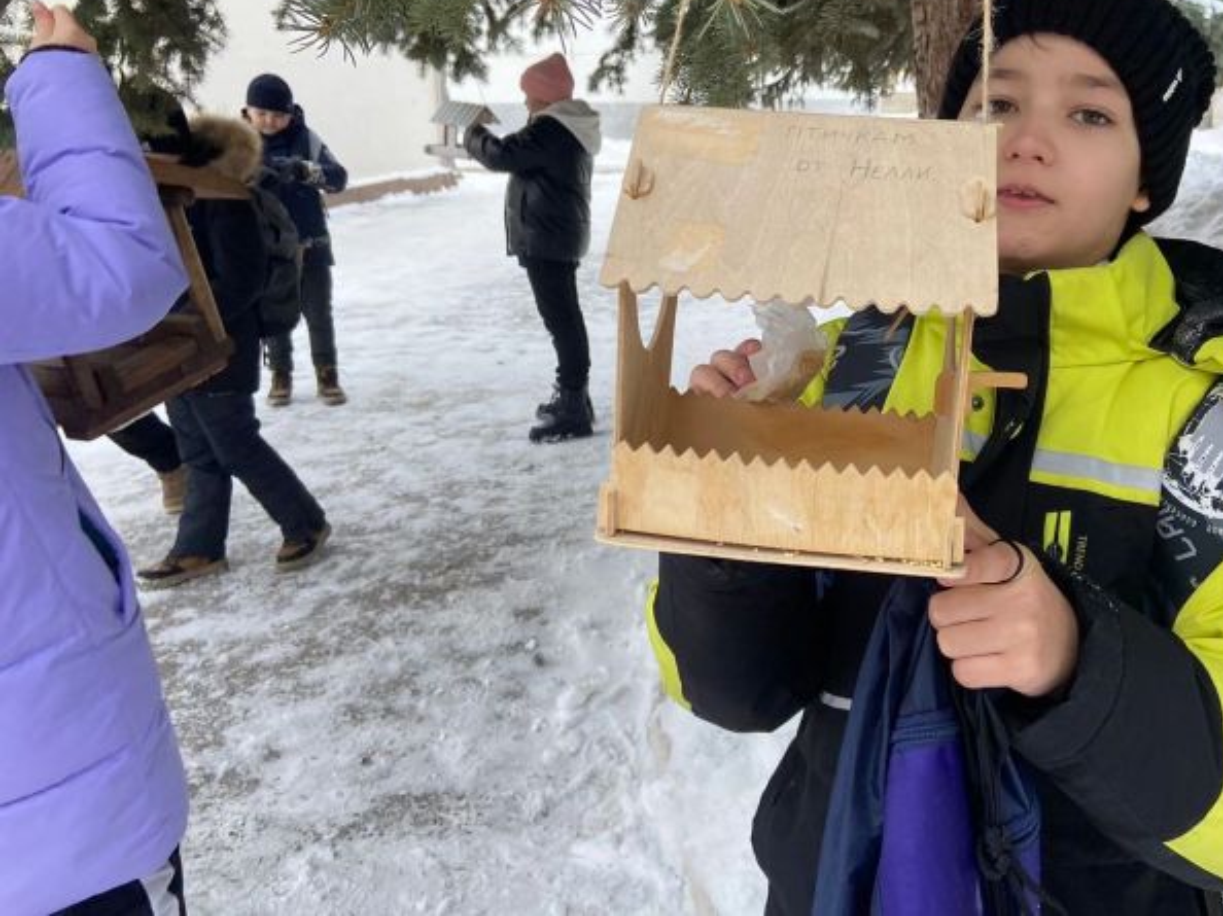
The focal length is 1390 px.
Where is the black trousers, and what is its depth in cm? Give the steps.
Location: (225, 460)
Opposite edges: (194, 392), (287, 538)
Size in pixels = √((287 − 194)² + (538 − 392)²) = 173 px
Real size ≈ 37.8 cm
Depth = focal length × real size ÷ size in pixels = 1390 × 37.8 ÷ 173 = 303.7 cm
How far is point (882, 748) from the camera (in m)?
1.072
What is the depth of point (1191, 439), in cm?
110.6
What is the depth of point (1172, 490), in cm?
109.6
